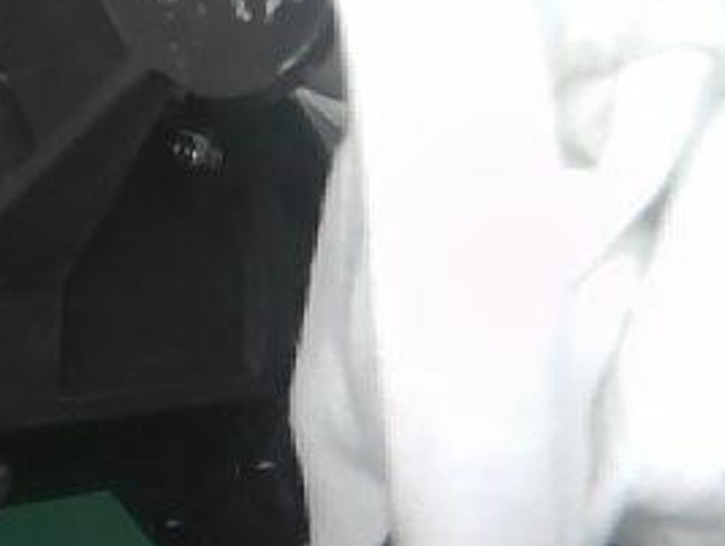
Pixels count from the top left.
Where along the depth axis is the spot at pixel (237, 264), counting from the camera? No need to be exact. approximately 20 cm
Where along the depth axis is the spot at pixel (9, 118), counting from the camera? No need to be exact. approximately 18 cm
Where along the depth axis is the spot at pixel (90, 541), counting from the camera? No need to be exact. approximately 34 cm
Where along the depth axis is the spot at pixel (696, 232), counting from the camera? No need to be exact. approximately 11 cm
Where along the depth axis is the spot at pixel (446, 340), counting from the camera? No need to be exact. approximately 10 cm
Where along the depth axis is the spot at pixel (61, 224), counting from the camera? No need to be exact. approximately 17 cm
